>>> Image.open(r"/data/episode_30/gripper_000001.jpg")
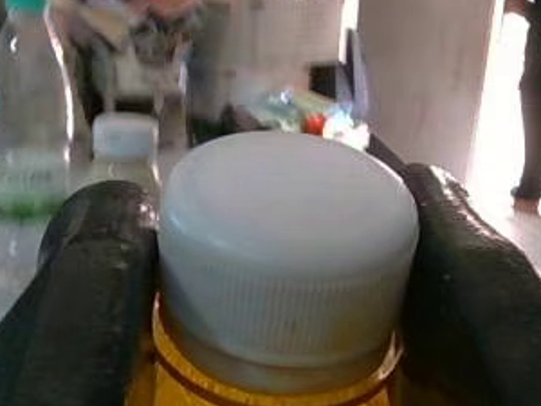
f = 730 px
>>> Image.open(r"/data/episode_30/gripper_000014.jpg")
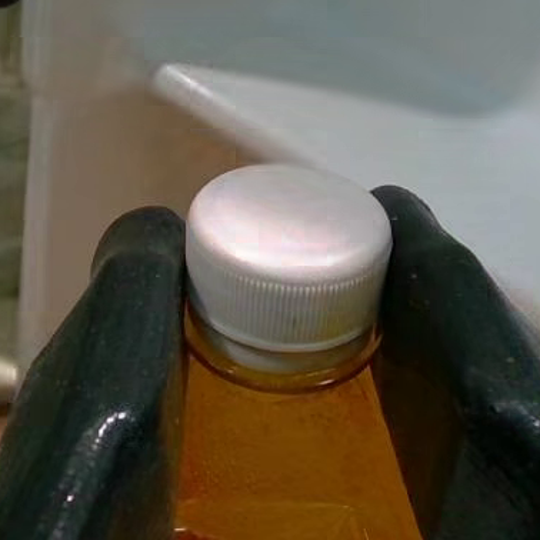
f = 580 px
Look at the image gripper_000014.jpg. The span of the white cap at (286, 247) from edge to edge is 2.6 centimeters.
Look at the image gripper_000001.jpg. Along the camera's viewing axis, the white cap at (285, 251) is 6.9 centimeters out.
